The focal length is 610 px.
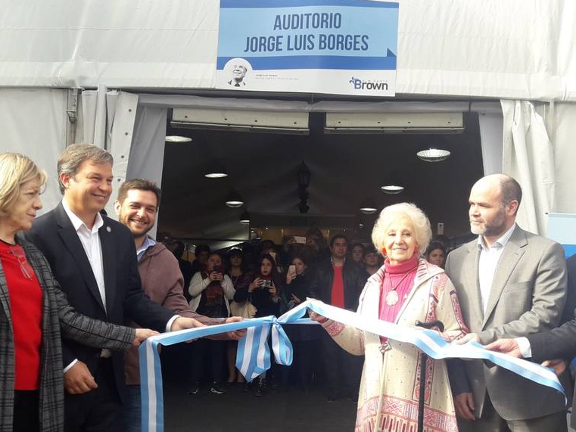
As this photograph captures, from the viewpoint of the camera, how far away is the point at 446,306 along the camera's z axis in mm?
2899

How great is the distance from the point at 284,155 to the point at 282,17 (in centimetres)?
382

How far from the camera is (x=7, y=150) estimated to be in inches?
217

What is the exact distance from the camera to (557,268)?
293 cm

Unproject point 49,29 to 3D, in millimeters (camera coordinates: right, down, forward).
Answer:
(-2104, -1647, 5469)

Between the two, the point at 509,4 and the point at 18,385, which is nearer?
the point at 18,385

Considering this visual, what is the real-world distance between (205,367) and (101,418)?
5436mm

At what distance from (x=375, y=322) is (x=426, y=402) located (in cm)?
45

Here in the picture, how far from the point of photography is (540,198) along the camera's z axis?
5155 millimetres

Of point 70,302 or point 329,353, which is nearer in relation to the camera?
point 70,302

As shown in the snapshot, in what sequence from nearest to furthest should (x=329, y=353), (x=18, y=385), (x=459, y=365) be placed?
(x=18, y=385) < (x=459, y=365) < (x=329, y=353)

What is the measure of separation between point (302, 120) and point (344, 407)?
10.7 feet

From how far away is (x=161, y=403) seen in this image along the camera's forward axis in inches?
111

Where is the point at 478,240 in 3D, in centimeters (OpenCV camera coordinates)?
(99, 13, 315)

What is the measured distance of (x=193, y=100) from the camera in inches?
218

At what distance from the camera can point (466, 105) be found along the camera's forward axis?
5471mm

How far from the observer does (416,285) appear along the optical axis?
2887mm

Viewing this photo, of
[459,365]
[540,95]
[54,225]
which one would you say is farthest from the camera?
[540,95]

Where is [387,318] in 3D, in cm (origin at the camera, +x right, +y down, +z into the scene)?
(48, 49, 291)

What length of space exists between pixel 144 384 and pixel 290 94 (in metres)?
3.42

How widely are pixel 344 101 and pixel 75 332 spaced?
3.77 meters

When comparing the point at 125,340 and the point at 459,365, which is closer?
the point at 125,340

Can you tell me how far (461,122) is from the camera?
552cm
